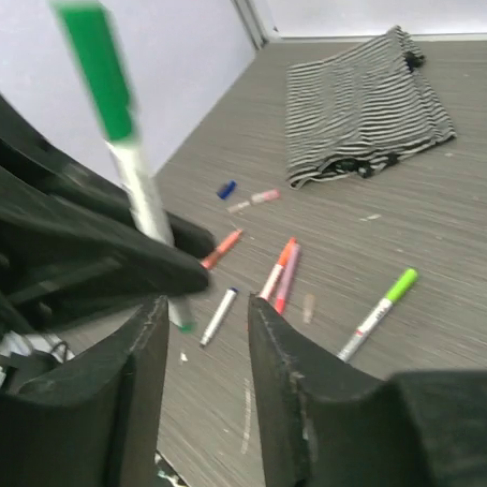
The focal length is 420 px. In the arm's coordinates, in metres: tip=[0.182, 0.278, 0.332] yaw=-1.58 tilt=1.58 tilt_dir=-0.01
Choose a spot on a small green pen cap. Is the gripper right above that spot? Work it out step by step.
Small green pen cap: pixel (411, 275)
Going straight down, the gripper lands at: (377, 483)
Gap right in the picture: about 0.084 m
Gap up in the picture: about 0.184 m
Picture right, in the arm's axes = (cos(yaw), sin(yaw)) = (cos(-1.58), sin(-1.58)) = (-0.009, -1.000)
Picture up, in the arm's axes = (-sin(yaw), cos(yaw)) = (1.000, -0.009)
Move = gap right * picture right + gap up * picture up = 0.084 * (-0.009, -1.000) + 0.184 * (1.000, -0.009) = (0.183, -0.086) m
Target = tip + move = (0.182, 0.278) + (0.183, -0.086) = (0.365, 0.192) m
Distance to move = sqrt(0.183^2 + (-0.086)^2) = 0.202 m
Lined up (within 0.02 m)? 0.202 >= 0.02, so no
